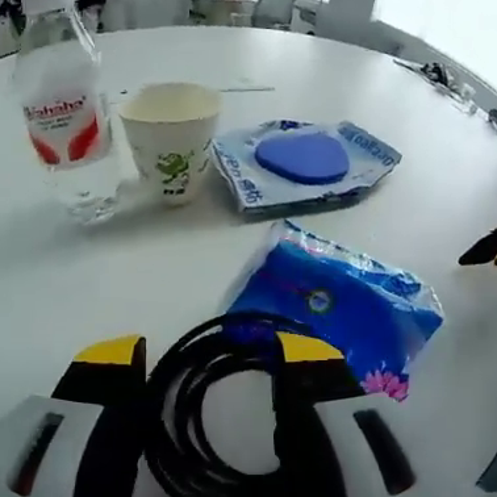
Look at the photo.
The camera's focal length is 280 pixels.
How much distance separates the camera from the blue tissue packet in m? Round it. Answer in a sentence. Relative to the camera, the blue tissue packet sits at a depth of 0.15 m.
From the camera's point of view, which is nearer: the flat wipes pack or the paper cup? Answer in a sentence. Between the flat wipes pack and the paper cup, the one closer to the camera is the paper cup.
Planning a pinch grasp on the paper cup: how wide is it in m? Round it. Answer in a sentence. The estimated width of the paper cup is 0.06 m.
